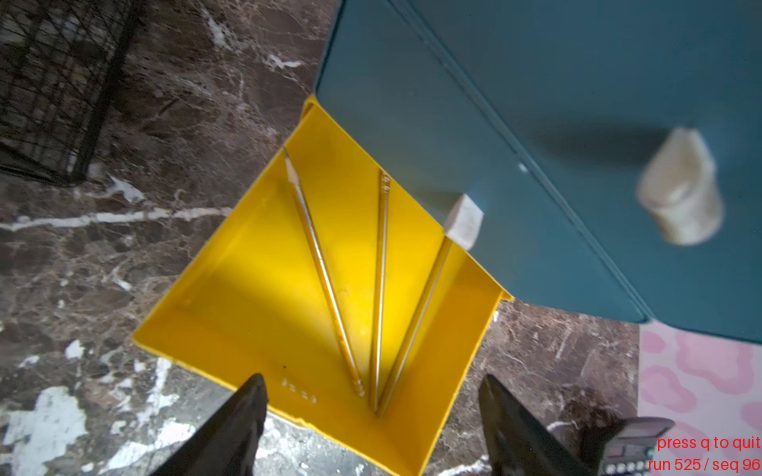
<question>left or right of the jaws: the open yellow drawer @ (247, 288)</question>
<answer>Left.</answer>
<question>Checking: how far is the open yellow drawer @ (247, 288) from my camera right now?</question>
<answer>7.7 inches.</answer>
